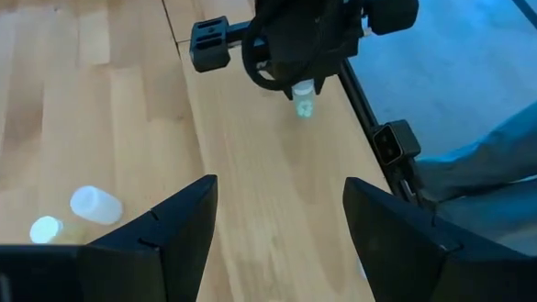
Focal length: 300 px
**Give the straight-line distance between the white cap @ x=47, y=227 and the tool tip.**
Looks like 11.4 in.

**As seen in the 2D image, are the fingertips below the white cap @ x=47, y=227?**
No.

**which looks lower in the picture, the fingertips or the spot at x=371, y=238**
The spot at x=371, y=238 is lower in the picture.

